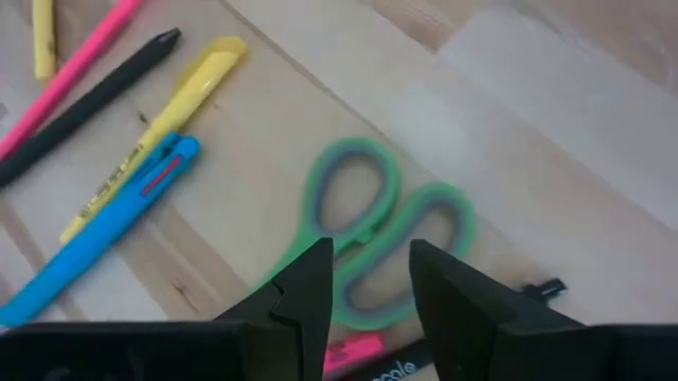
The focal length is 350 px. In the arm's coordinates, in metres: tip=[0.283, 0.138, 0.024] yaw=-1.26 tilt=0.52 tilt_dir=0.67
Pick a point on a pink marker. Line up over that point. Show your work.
Pink marker: at (355, 352)
Spot straight below the gripper: (382, 247)
Error right in the image ≈ -0.012 m
Error up in the image ≈ -0.043 m
Image right, in the arm's axes = (cos(yaw), sin(yaw)) = (cos(-1.26), sin(-1.26)) = (0.306, -0.952)
Image up, in the arm's axes = (-sin(yaw), cos(yaw)) = (0.952, 0.306)
Move = error right * image right + error up * image up = -0.012 * (0.306, -0.952) + (-0.043) * (0.952, 0.306) = (-0.045, -0.002) m
New position = tip + move = (0.283, 0.138) + (-0.045, -0.002) = (0.238, 0.136) m
Distance to move = sqrt((-0.045)^2 + (-0.002)^2) = 0.045 m
Lined up before moving (within 0.02 m)? 0.045 >= 0.02, so no
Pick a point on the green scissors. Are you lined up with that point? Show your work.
Green scissors: at (370, 249)
Spot straight below the gripper: (382, 247)
Error right in the image ≈ -0.006 m
Error up in the image ≈ -0.001 m
Image right, in the arm's axes = (cos(yaw), sin(yaw)) = (cos(-1.26), sin(-1.26)) = (0.306, -0.952)
Image up, in the arm's axes = (-sin(yaw), cos(yaw)) = (0.952, 0.306)
Move = error right * image right + error up * image up = -0.006 * (0.306, -0.952) + (-0.001) * (0.952, 0.306) = (-0.003, 0.005) m
New position = tip + move = (0.283, 0.138) + (-0.003, 0.005) = (0.280, 0.143) m
Distance to move = sqrt((-0.003)^2 + 0.005^2) = 0.006 m
Lined up (within 0.02 m)? 0.006 < 0.02, so yes
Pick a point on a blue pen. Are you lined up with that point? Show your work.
Blue pen: at (95, 238)
Spot straight below the gripper: (382, 247)
Error right in the image ≈ -0.139 m
Error up in the image ≈ 0.003 m
Image right, in the arm's axes = (cos(yaw), sin(yaw)) = (cos(-1.26), sin(-1.26)) = (0.306, -0.952)
Image up, in the arm's axes = (-sin(yaw), cos(yaw)) = (0.952, 0.306)
Move = error right * image right + error up * image up = -0.139 * (0.306, -0.952) + 0.003 * (0.952, 0.306) = (-0.040, 0.133) m
New position = tip + move = (0.283, 0.138) + (-0.040, 0.133) = (0.243, 0.271) m
Distance to move = sqrt((-0.040)^2 + 0.133^2) = 0.139 m
Lined up (within 0.02 m)? 0.139 >= 0.02, so no
